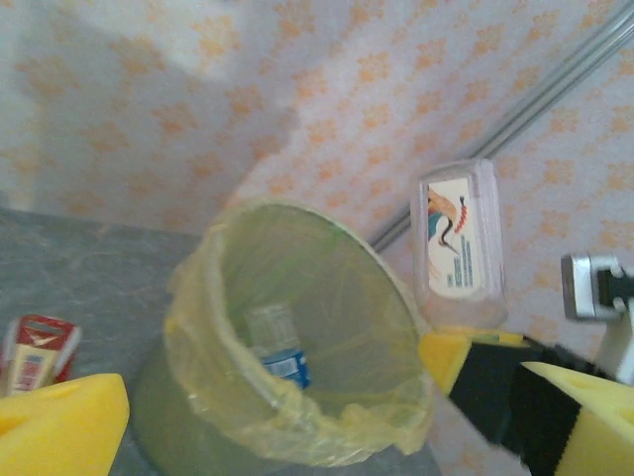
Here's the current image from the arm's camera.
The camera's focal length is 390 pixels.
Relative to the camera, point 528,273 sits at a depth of 0.709 m.
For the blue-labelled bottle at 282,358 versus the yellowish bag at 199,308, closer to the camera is the yellowish bag.
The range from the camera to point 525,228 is 0.720 m.
